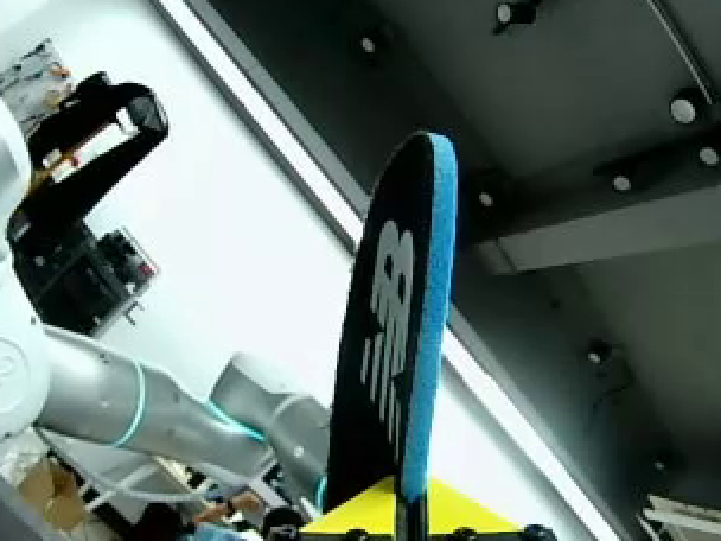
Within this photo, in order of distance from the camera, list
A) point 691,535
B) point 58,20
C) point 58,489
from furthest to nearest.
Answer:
1. point 58,20
2. point 691,535
3. point 58,489

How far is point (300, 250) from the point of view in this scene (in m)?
3.314

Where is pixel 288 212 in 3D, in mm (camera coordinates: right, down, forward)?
(-487, -388, 3326)

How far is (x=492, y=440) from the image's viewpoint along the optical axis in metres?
3.656

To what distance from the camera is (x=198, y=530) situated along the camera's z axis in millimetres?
2050

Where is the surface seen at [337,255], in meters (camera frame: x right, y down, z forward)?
(-0.155, -0.105, 3.427)

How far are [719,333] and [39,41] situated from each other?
485.5 centimetres

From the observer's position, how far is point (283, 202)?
332.0cm

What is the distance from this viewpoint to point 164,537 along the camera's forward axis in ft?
7.291

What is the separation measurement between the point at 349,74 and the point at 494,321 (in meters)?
1.954

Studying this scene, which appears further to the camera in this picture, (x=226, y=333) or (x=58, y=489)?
(x=226, y=333)

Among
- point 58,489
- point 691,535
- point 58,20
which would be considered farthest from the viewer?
point 58,20

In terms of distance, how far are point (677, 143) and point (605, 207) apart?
0.489m

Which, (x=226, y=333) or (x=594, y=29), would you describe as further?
(x=226, y=333)

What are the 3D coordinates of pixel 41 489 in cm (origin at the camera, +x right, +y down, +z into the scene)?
(-156.2, 101.1, 187.7)

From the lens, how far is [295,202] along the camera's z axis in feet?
11.005

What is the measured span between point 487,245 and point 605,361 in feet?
4.439

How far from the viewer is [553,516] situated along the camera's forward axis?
380.3 cm

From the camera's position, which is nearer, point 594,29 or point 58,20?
point 594,29

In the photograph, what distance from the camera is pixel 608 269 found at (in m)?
2.925

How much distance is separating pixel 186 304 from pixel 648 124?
2754 millimetres

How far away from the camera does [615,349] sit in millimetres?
3301

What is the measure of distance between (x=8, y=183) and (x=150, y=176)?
303.0 centimetres
